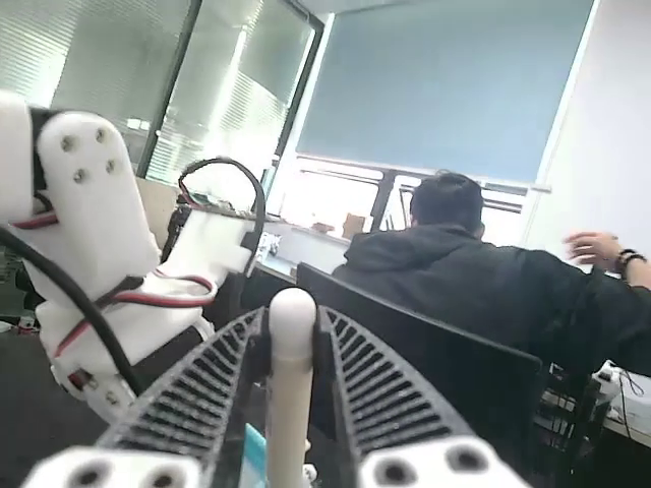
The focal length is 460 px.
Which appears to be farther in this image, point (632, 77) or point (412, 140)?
point (412, 140)

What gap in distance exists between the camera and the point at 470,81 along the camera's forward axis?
2.274 m

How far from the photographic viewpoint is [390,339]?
70.1cm

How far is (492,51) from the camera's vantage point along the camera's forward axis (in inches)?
87.25

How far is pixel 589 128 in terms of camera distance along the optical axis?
75.21 inches

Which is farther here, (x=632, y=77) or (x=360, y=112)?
(x=360, y=112)

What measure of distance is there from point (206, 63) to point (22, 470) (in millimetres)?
2798

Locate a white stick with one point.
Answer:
(290, 347)

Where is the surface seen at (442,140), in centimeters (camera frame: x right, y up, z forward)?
(62.1, 50.5, 234.3)

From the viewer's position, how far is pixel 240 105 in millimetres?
2998

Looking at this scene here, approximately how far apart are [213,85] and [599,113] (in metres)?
2.101

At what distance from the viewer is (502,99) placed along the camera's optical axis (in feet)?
7.059

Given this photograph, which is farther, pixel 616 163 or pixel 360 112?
pixel 360 112

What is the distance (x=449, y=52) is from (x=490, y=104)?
39.7 cm

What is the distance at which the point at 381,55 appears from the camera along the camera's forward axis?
8.761 ft

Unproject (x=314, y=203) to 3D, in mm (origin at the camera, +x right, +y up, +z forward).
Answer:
(-35, 229, 2896)

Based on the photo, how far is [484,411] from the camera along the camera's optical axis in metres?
0.640

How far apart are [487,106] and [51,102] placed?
2.186 meters
